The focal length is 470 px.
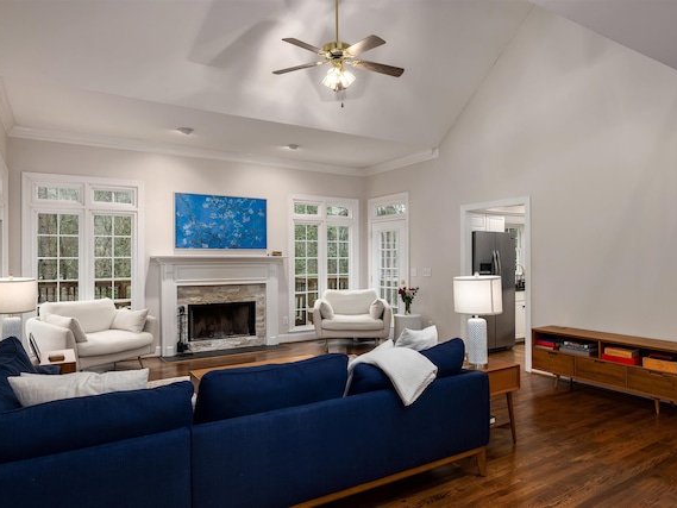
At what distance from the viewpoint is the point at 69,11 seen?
12.8ft

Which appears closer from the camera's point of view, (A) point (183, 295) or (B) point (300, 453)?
(B) point (300, 453)

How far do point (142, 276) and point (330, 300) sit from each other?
2770 mm

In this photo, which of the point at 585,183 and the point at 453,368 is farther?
the point at 585,183

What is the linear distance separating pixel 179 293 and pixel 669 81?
620 cm

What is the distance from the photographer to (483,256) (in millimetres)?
6547

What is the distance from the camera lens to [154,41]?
4.35 metres

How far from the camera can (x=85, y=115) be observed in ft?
17.4

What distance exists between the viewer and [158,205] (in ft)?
21.6

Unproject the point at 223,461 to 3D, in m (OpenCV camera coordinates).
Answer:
(-0.49, 0.88, 2.00)

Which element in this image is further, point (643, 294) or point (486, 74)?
point (486, 74)

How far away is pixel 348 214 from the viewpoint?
833cm

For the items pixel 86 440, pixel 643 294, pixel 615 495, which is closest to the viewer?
pixel 86 440

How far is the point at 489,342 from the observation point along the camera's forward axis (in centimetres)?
660

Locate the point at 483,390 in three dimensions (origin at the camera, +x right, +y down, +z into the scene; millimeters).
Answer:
(897, 846, 2894)

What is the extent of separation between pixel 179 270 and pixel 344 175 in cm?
329

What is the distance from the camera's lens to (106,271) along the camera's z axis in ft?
20.5

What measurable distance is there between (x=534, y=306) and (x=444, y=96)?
2.91 m

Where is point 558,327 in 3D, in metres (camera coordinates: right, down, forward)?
(2.44, 0.82, 5.19)

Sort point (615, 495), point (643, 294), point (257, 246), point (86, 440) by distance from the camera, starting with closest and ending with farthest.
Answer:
1. point (86, 440)
2. point (615, 495)
3. point (643, 294)
4. point (257, 246)

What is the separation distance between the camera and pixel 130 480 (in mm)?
1786

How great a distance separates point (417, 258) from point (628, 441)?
419cm

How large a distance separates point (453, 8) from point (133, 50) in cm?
332
